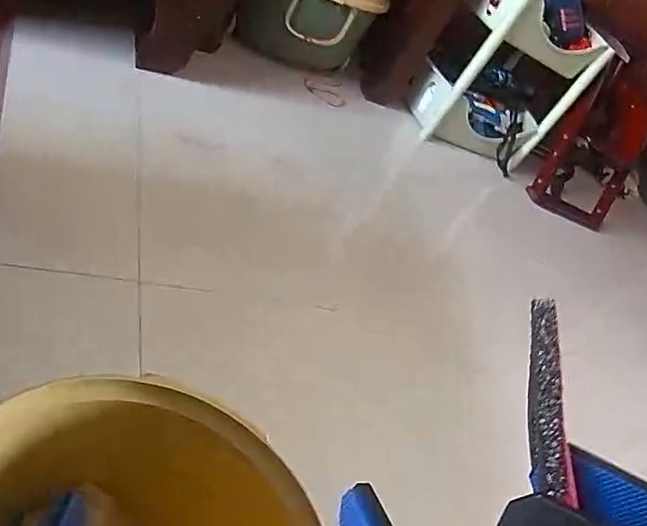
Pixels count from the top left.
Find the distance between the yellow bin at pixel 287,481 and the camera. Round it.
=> Approx. 38 cm
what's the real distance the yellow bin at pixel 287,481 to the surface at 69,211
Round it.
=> Approx. 57 cm
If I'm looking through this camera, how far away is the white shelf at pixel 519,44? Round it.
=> Approx. 132 cm
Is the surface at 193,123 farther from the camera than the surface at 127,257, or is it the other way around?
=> The surface at 193,123
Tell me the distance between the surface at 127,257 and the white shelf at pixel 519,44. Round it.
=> Approx. 110 cm
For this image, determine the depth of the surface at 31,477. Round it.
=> Approx. 39 cm
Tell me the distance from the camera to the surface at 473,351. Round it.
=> Approx. 104 cm
